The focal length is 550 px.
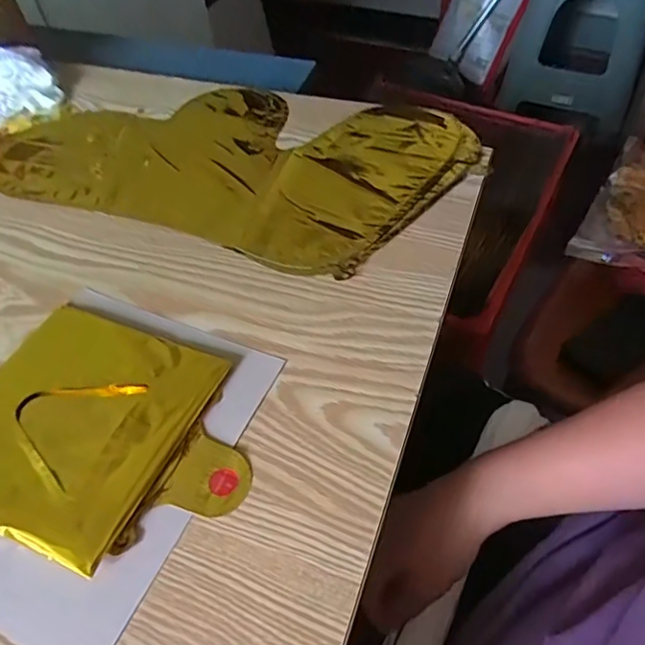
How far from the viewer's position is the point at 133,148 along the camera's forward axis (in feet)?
1.643

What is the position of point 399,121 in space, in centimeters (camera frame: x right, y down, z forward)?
(6.8, -17.8, 49.2)

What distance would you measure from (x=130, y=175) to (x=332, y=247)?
0.651 ft

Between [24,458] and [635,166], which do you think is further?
[635,166]

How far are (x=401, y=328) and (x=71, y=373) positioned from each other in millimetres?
212

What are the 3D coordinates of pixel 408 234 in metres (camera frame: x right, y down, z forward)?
(0.064, -0.065, 0.410)

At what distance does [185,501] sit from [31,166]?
36.6 cm

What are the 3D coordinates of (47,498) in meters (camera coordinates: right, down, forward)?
(-0.147, 0.094, 0.296)

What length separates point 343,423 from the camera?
1.049ft

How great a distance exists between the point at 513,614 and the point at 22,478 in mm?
323

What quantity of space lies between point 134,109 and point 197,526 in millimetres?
426

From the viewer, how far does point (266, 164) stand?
476mm

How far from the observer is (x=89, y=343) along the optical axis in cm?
36.8

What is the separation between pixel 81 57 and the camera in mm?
679

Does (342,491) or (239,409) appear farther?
(239,409)

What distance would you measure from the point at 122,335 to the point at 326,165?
219mm

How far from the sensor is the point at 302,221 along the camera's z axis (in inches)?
16.85

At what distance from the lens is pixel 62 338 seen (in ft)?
1.227

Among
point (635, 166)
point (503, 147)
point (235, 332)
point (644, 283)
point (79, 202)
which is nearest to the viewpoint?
point (235, 332)

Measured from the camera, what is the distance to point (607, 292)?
73.9cm

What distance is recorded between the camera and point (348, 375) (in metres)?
0.341

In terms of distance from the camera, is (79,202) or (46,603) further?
(79,202)

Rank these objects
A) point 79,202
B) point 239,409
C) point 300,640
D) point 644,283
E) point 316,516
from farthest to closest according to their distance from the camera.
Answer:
point 644,283, point 79,202, point 239,409, point 316,516, point 300,640
